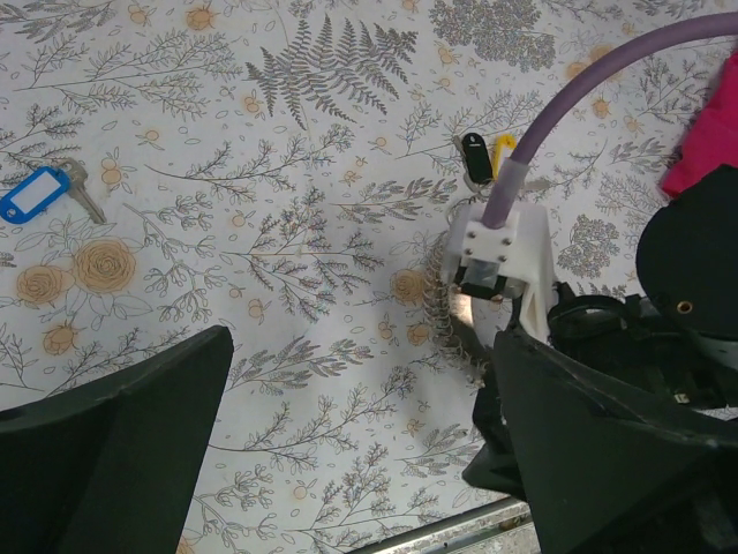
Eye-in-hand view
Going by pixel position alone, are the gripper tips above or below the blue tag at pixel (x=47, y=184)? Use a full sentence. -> In the picture, the gripper tips are below the blue tag at pixel (x=47, y=184).
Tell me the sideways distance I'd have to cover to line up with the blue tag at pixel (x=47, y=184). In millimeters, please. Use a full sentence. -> The lateral shift required before the jaws line up with the blue tag at pixel (x=47, y=184) is 219mm left.
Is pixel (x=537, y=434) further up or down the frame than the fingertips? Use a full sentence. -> In the frame, pixel (x=537, y=434) appears further down.
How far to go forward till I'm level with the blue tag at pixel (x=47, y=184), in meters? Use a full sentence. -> In the pointing direction, the distance still to close between the jaws and the blue tag at pixel (x=47, y=184) is 0.167m.
